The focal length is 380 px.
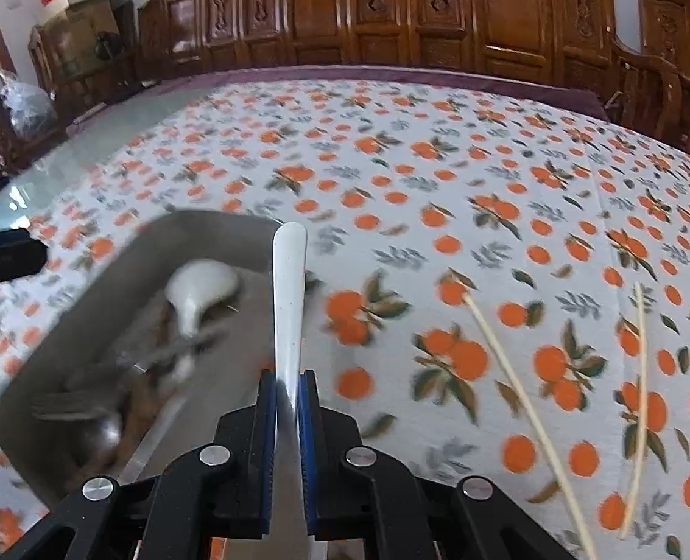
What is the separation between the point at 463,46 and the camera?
1005 millimetres

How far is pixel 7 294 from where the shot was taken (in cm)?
29.3

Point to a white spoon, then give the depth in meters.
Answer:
(285, 307), 0.136 meters

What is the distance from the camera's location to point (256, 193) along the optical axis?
36.3cm

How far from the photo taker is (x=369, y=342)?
0.742 feet

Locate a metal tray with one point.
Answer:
[93, 307]

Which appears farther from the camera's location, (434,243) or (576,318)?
(434,243)

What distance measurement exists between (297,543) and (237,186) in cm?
35.4

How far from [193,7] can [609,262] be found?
1.838 meters

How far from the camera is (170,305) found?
253mm

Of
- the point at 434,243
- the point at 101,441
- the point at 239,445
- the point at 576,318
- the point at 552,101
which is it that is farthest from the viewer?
the point at 552,101

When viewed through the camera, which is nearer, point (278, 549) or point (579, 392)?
point (278, 549)

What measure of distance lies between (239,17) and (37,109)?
108.7 cm

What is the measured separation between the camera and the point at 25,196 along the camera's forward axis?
49.3 cm

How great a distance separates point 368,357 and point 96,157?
0.622 metres

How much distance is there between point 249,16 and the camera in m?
1.234

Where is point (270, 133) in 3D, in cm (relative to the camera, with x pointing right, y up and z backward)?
(-9.6, 20.0, -47.5)

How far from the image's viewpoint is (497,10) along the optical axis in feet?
2.926

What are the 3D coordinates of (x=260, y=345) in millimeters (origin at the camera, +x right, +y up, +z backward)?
(-46, -36, -199)
